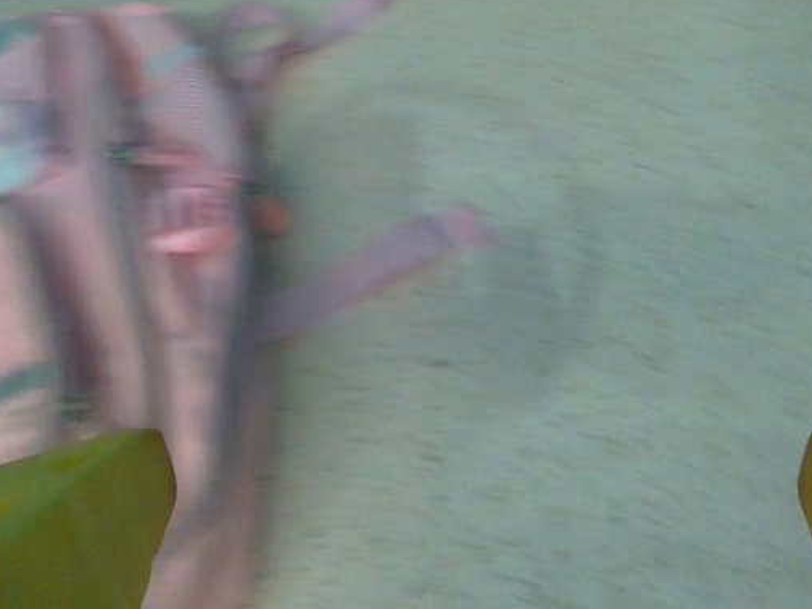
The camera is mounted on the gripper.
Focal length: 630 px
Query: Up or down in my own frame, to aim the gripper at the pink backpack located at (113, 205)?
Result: down
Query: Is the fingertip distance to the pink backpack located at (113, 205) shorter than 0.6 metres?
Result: yes
